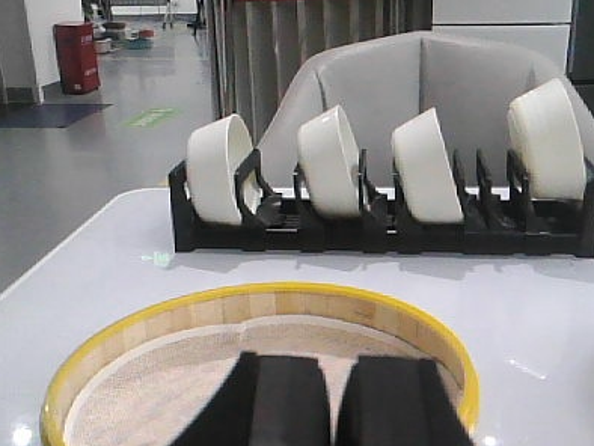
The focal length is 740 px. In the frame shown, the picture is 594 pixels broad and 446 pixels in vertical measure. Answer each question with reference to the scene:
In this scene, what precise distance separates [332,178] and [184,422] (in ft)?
1.112

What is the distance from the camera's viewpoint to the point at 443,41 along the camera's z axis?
1028 mm

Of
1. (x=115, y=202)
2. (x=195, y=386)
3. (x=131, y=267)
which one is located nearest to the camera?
(x=195, y=386)

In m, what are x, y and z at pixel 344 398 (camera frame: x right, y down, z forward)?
(0.007, 0.025, 0.106)

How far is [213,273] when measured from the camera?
676 millimetres

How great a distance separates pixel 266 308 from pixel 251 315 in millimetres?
11

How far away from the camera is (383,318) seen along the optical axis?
46.1 cm

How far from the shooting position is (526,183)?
0.690m

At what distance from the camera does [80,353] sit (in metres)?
0.417

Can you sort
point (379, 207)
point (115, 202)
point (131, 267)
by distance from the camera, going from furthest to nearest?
1. point (115, 202)
2. point (379, 207)
3. point (131, 267)

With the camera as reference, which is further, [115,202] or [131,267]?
[115,202]

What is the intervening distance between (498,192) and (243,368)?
789 mm

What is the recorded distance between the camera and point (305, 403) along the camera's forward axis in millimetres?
99

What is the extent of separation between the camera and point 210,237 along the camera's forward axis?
2.377 feet

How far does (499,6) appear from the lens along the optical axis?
2880 mm

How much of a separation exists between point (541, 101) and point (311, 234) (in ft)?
0.802

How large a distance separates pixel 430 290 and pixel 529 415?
0.188m

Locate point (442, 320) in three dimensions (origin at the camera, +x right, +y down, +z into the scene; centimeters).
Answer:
(11.4, 7.6, 57.2)

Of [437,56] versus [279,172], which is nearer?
[279,172]

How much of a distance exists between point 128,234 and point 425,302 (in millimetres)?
338

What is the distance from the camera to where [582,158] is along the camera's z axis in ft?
2.140

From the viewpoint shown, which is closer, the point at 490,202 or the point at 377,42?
the point at 490,202

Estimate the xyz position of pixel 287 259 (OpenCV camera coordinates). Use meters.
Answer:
(-0.009, 0.035, 0.699)
